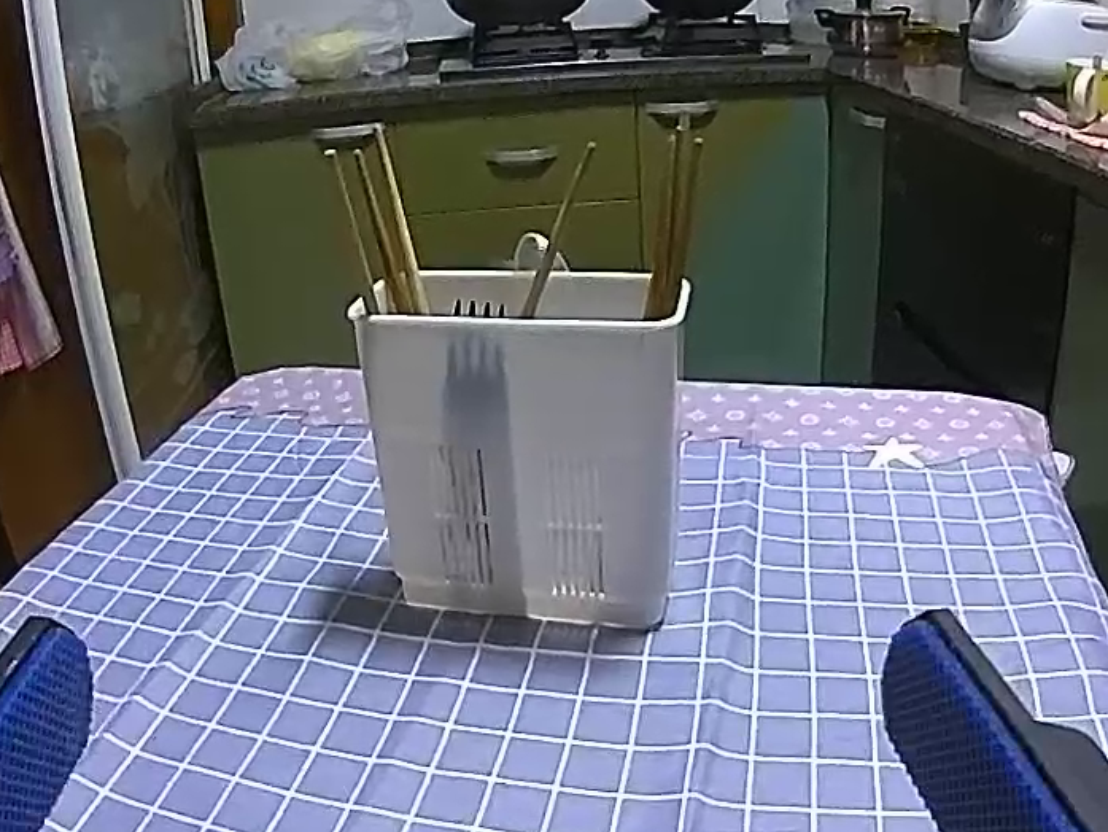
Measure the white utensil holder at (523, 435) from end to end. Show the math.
True size: about 13.8 cm
Endpoints: (372, 435), (677, 452)
Size in the image = sqrt((677 - 372)^2 + (452 - 435)^2) = 305 px
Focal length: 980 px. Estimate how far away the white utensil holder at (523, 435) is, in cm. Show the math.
Distance = focal length * true size / size in the image = 980 * 13.8 / 305 = 44.3 cm
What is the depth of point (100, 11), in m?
1.489
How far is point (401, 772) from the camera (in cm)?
38.1
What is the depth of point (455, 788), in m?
0.370
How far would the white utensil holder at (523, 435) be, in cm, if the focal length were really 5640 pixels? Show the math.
Distance = focal length * true size / size in the image = 5640 * 13.8 / 305 = 255.2 cm
